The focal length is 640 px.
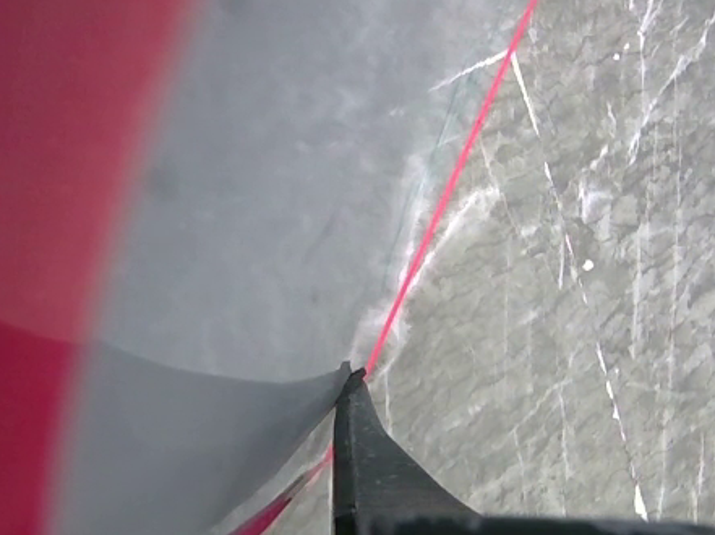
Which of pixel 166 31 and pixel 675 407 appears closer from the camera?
pixel 166 31

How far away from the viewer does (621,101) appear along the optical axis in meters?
0.374

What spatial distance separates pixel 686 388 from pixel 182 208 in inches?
11.97

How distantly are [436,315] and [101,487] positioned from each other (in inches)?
6.78

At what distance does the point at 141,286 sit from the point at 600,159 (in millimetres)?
257

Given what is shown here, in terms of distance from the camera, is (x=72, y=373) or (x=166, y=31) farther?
(x=166, y=31)

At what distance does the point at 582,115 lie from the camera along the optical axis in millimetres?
362

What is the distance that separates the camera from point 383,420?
30.2 centimetres

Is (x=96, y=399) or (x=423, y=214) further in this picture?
(x=423, y=214)

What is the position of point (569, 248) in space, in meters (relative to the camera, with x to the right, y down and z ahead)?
(0.115, -0.010, 0.352)

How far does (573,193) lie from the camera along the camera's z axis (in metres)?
0.356

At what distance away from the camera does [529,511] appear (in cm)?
32.9

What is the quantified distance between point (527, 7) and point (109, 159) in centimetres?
23.5

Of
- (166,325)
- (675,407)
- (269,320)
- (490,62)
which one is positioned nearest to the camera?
(166,325)

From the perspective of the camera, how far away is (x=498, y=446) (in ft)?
1.066

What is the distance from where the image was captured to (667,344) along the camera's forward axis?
0.373 m

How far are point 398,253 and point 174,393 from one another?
0.124 metres

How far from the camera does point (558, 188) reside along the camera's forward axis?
35.2 cm

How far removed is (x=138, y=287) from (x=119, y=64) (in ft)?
0.300

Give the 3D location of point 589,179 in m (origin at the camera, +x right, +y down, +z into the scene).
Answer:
(0.128, -0.048, 0.361)

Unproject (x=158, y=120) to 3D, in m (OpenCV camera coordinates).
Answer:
(-0.084, -0.062, 0.269)

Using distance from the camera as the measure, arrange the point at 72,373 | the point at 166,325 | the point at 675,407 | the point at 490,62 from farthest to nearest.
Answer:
the point at 675,407 > the point at 490,62 > the point at 166,325 > the point at 72,373

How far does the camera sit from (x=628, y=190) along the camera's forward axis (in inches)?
14.60
